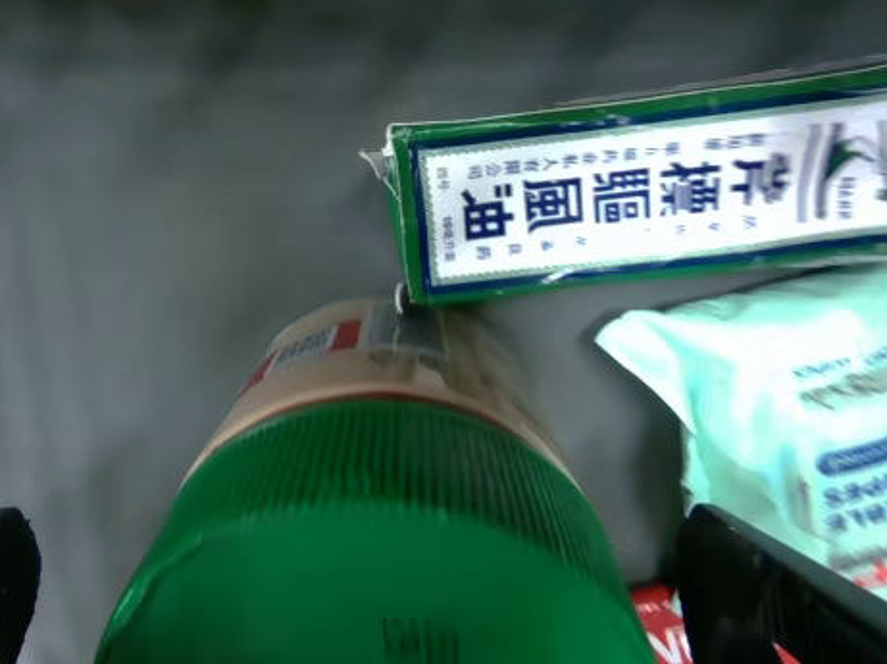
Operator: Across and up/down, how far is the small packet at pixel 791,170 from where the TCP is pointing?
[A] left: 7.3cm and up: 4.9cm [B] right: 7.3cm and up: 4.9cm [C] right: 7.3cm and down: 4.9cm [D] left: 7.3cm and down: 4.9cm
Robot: [B]
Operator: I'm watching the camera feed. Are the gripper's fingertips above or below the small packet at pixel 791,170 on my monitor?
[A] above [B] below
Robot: [B]
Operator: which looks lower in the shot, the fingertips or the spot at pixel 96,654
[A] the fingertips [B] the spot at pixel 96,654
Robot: [B]
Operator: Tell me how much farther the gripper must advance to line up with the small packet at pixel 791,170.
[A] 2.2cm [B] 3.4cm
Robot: [B]
